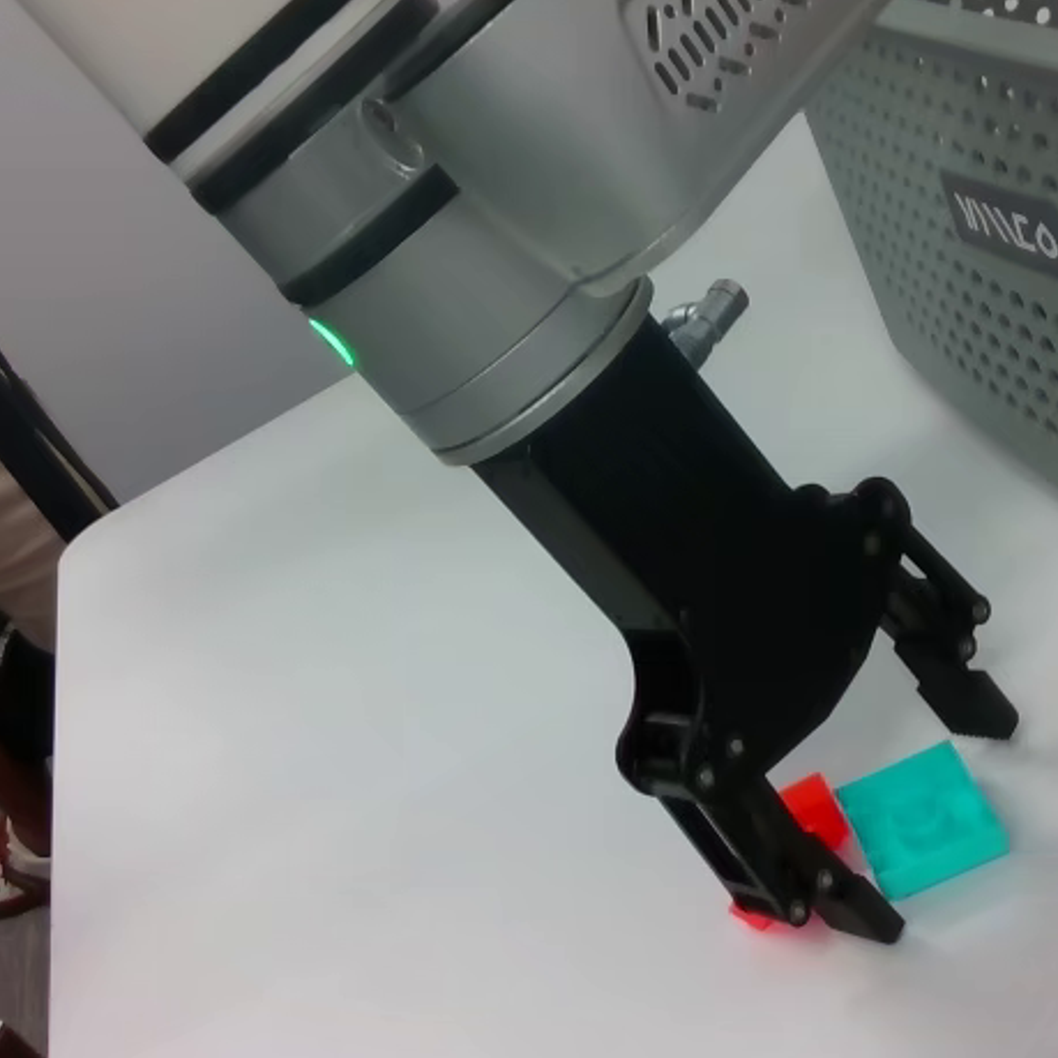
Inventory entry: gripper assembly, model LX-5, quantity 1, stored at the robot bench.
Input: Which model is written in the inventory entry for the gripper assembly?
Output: The entry gives the model as LX-5.
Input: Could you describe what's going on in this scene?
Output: A silver robot arm with a black two-finger gripper reaches down over a white tabletop. Its open fingers are close to brightly colored pieces, and a gray perforated basket stands off to the side.
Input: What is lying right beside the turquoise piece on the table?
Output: A red object, partly hidden by the gripper.
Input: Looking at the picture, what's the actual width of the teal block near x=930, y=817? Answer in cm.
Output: 3.2 centimetres.
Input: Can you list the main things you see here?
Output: Robot arm, black gripper, gray basket, teal block, red object, white table.
